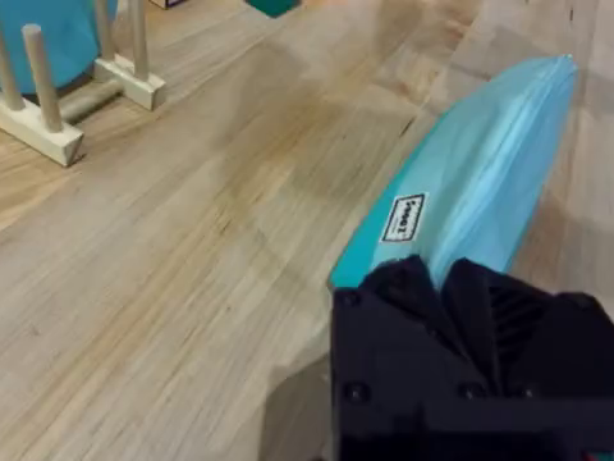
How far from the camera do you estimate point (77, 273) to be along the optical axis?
22.4 centimetres

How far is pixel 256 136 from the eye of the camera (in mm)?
310

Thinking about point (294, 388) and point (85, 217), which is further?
point (85, 217)

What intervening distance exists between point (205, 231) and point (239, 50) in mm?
177

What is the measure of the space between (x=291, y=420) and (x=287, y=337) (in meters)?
0.04

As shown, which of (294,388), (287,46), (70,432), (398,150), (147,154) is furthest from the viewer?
(287,46)

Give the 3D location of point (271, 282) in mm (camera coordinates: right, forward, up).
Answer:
(-18, 246, -27)

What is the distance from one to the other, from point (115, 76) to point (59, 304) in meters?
0.15

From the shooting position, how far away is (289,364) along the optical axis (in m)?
0.22

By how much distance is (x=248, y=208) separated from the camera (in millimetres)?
273

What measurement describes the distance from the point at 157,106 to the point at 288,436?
215 millimetres

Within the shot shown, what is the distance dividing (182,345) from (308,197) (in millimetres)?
119

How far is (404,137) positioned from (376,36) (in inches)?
5.33

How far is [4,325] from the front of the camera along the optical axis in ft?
0.66

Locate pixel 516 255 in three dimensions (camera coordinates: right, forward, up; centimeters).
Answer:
(13.8, 30.2, -1.6)

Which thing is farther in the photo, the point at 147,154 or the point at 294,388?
the point at 147,154

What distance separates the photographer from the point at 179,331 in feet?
0.72

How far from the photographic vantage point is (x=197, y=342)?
21.7cm

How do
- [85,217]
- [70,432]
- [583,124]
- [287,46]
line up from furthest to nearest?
1. [583,124]
2. [287,46]
3. [85,217]
4. [70,432]

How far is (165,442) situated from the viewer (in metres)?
0.19

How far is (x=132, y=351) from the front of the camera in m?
0.21

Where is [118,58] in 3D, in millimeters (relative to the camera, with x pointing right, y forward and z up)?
(-117, 295, 107)

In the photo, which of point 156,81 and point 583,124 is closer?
point 156,81
